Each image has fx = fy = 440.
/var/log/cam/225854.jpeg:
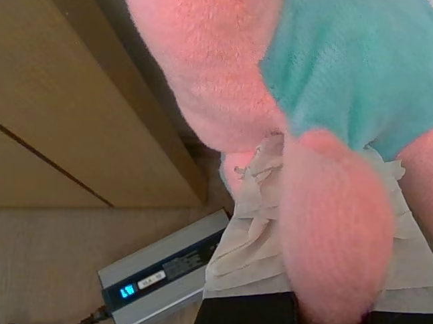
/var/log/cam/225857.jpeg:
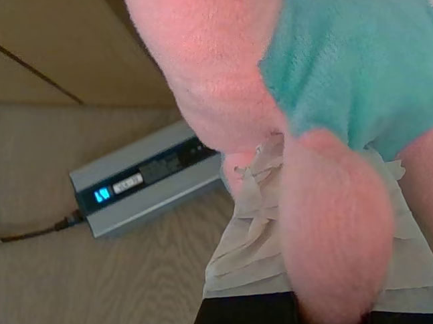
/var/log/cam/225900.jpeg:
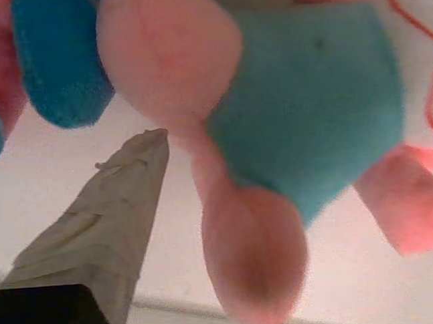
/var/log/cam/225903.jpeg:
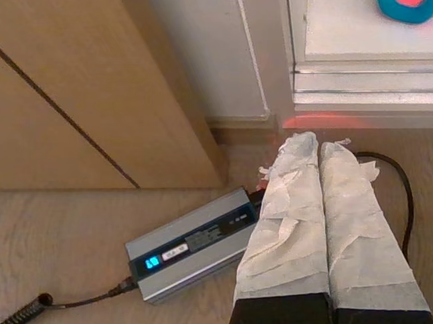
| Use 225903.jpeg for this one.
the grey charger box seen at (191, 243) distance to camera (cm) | 72.1 |
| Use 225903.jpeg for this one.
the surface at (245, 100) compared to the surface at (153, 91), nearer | surface at (153, 91) |
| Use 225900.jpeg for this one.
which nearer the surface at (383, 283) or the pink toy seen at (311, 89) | pink toy seen at (311, 89) |
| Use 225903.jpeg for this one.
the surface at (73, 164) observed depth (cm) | 74.3 |
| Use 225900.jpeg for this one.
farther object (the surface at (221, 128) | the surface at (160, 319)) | surface at (160, 319) |
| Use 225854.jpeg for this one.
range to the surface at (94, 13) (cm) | 37.3 |
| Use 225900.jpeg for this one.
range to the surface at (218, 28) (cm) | 15.2 |
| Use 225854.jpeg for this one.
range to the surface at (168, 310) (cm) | 67.0 |
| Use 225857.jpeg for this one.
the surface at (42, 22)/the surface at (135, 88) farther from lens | surface at (135, 88) |
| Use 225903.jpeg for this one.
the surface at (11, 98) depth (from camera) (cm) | 57.3 |
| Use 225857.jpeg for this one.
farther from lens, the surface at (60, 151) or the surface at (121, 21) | surface at (60, 151) |
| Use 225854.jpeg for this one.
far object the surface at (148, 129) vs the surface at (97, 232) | surface at (97, 232) |
